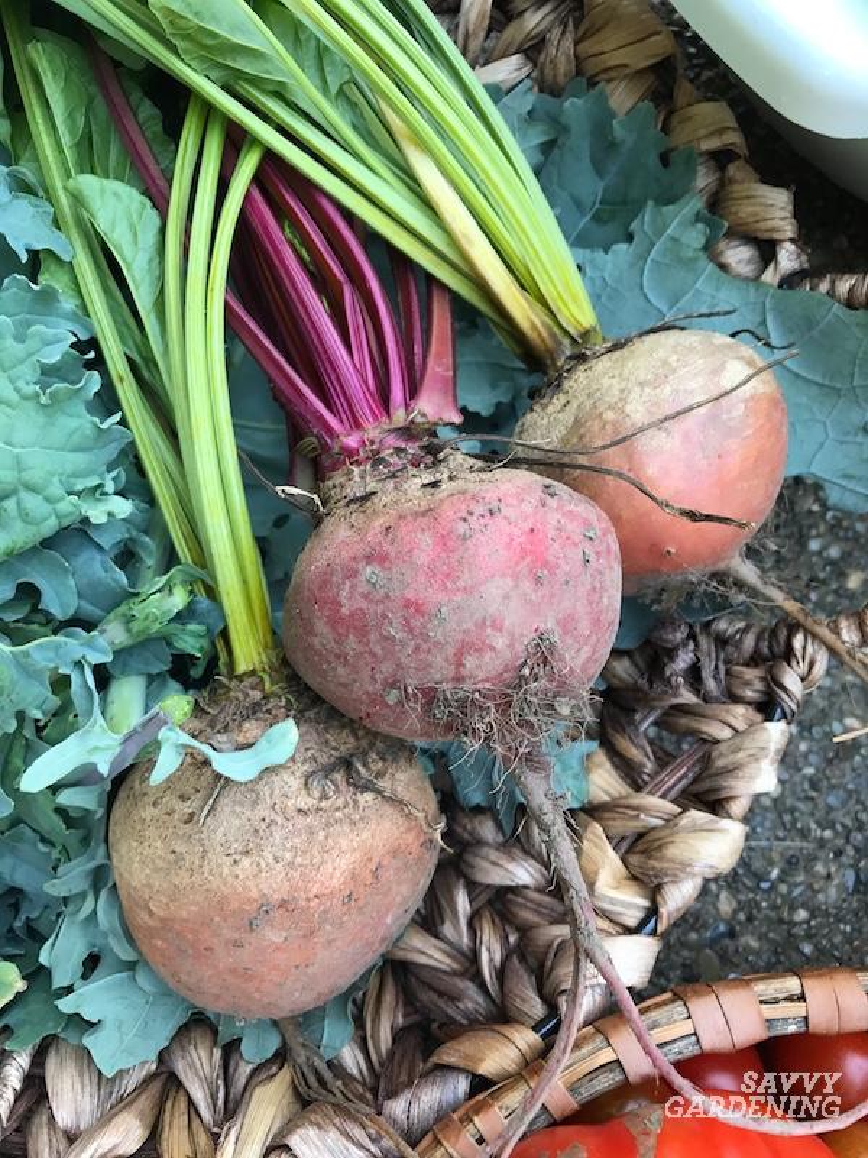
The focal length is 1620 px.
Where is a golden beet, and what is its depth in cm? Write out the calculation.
Location: (275, 859)
Edges: (139, 948), (417, 763)
Apparent span = sqrt((417 - 139)^2 + (948 - 763)^2) = 334 px
Actual span ≈ 7.4 cm
Distance from the camera = focal length * actual span / apparent span = 1620 * 7.4 / 334 = 35.9 cm
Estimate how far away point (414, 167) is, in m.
0.381
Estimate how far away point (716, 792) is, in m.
0.403
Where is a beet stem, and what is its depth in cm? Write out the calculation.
Location: (233, 306)
Edges: (91, 42), (332, 436)
Apparent span = sqrt((332 - 91)^2 + (436 - 42)^2) = 462 px
Actual span ≈ 10.9 cm
Distance from the camera = focal length * actual span / apparent span = 1620 * 10.9 / 462 = 38.2 cm
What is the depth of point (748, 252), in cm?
42.3
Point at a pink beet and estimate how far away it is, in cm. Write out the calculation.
Location: (452, 597)
Edges: (284, 637), (617, 556)
Apparent span = sqrt((617 - 284)^2 + (637 - 556)^2) = 343 px
Actual span ≈ 7.3 cm
Distance from the camera = focal length * actual span / apparent span = 1620 * 7.3 / 343 = 34.5 cm
